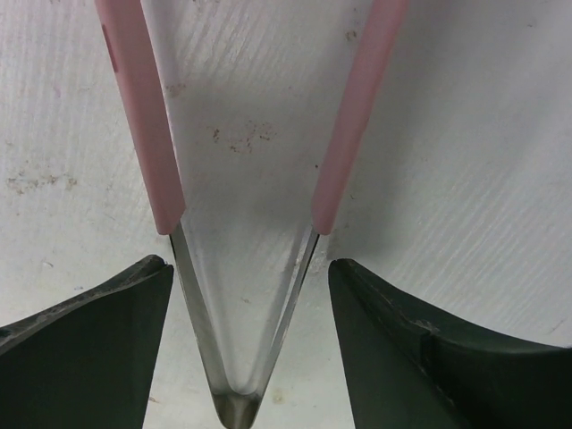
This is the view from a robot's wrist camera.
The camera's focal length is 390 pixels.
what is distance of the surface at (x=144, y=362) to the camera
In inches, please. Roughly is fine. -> 4 in.
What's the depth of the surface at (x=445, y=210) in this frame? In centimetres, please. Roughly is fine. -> 15 cm.
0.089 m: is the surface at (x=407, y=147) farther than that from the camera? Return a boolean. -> True
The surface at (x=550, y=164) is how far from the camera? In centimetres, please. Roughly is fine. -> 14 cm.
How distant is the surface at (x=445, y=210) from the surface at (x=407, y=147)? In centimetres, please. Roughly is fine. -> 3 cm.
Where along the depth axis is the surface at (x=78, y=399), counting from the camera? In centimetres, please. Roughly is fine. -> 7 cm.
